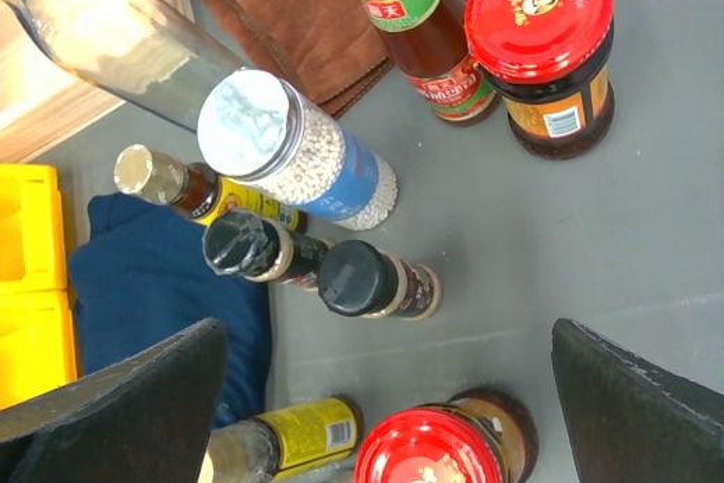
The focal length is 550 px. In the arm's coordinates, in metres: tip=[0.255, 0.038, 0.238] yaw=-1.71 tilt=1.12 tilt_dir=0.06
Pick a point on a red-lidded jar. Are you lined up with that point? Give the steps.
Red-lidded jar: pixel (539, 7)
Going straight down, the gripper lands at: (521, 355)
Gap right in the picture ~ 0.036 m
Gap up in the picture ~ 0.148 m
Picture right, in the arm's axes = (cos(yaw), sin(yaw)) = (cos(-1.71), sin(-1.71)) = (-0.139, -0.990)
Picture up, in the arm's axes = (-sin(yaw), cos(yaw)) = (0.990, -0.139)
Move = gap right * picture right + gap up * picture up = 0.036 * (-0.139, -0.990) + 0.148 * (0.990, -0.139) = (0.142, -0.056) m
New position = tip + move = (0.255, 0.038) + (0.142, -0.056) = (0.397, -0.018) m
Distance to move = sqrt(0.142**2 + (-0.056)**2) = 0.153 m
Lined up (within 0.02 m)? 0.153 >= 0.02, so no
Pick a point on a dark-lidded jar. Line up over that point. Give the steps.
Dark-lidded jar: pixel (363, 279)
Going straight down, the gripper lands at: (521, 355)
Gap right in the picture ~ -0.064 m
Gap up in the picture ~ 0.037 m
Picture right, in the arm's axes = (cos(yaw), sin(yaw)) = (cos(-1.71), sin(-1.71)) = (-0.139, -0.990)
Picture up, in the arm's axes = (-sin(yaw), cos(yaw)) = (0.990, -0.139)
Move = gap right * picture right + gap up * picture up = -0.064 * (-0.139, -0.990) + 0.037 * (0.990, -0.139) = (0.046, 0.058) m
New position = tip + move = (0.255, 0.038) + (0.046, 0.058) = (0.301, 0.096) m
Distance to move = sqrt(0.046**2 + 0.058**2) = 0.074 m
Already lined up (within 0.02 m)? 0.074 >= 0.02, so no
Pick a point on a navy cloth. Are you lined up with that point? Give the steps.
Navy cloth: pixel (145, 285)
Going straight down, the gripper lands at: (521, 355)
Gap right in the picture ~ -0.289 m
Gap up in the picture ~ 0.054 m
Picture right, in the arm's axes = (cos(yaw), sin(yaw)) = (cos(-1.71), sin(-1.71)) = (-0.139, -0.990)
Picture up, in the arm's axes = (-sin(yaw), cos(yaw)) = (0.990, -0.139)
Move = gap right * picture right + gap up * picture up = -0.289 * (-0.139, -0.990) + 0.054 * (0.990, -0.139) = (0.094, 0.279) m
New position = tip + move = (0.255, 0.038) + (0.094, 0.279) = (0.349, 0.317) m
Distance to move = sqrt(0.094**2 + 0.279**2) = 0.294 m
Lined up (within 0.02 m)? 0.294 >= 0.02, so no
